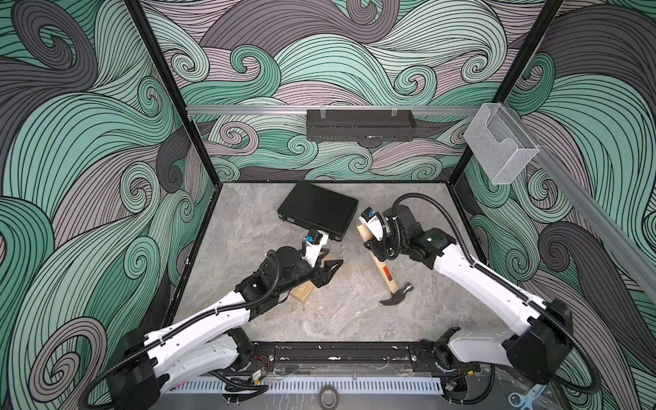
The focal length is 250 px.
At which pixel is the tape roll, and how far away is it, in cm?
(328, 394), 68.8 cm
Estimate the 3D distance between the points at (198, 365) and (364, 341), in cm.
47.7
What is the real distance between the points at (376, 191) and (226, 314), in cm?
87.8
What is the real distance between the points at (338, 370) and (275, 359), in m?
0.191
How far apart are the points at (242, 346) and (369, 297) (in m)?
0.439
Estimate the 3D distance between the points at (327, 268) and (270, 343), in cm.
35.6
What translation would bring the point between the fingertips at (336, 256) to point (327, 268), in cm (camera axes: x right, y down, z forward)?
-2.7, 1.4, -8.2
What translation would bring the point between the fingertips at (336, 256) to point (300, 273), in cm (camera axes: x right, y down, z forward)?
-9.6, 2.1, -10.1
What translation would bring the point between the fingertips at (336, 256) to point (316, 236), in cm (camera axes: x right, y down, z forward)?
-5.6, -7.4, -10.9
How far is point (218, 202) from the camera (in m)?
1.155
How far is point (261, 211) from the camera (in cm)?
111.9
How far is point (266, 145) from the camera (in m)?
1.126
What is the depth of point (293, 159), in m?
1.172
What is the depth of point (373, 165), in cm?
121.2
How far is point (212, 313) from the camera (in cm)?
49.0
